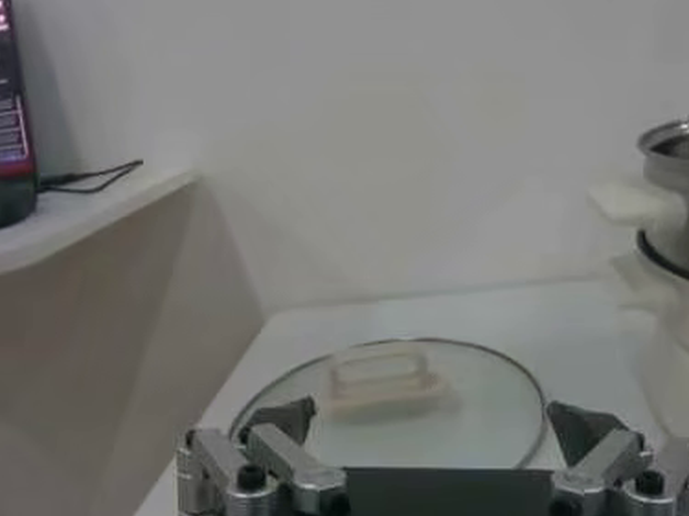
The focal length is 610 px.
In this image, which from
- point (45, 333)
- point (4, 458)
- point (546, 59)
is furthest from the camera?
point (4, 458)

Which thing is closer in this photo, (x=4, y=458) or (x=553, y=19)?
(x=553, y=19)

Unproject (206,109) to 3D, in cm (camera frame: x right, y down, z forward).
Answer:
(-16.9, -18.5, 77.6)

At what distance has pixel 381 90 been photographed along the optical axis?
2.371 ft

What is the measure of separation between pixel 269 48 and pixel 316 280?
297 mm

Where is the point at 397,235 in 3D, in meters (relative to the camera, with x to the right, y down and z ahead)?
(0.070, -0.028, 0.779)

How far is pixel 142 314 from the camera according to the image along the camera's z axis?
899 mm

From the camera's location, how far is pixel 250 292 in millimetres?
851

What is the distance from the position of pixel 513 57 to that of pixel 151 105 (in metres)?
0.449

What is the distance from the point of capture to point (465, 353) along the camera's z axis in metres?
0.618

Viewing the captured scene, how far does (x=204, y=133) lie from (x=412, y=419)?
0.459m

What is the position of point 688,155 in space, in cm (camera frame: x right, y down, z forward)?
(26.8, -8.0, 44.4)

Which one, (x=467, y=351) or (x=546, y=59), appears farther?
(x=546, y=59)

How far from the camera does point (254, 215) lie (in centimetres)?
81.0

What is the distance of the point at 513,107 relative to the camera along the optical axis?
696 millimetres

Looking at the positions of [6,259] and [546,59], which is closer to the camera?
[6,259]

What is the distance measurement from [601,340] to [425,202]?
276mm

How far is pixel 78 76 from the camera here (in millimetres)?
796

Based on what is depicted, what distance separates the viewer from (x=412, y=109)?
0.722m

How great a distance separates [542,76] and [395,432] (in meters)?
0.434

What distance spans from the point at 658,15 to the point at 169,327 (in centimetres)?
74.7

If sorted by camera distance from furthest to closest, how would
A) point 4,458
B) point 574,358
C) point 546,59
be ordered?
1. point 4,458
2. point 546,59
3. point 574,358

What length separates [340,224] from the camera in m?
0.789
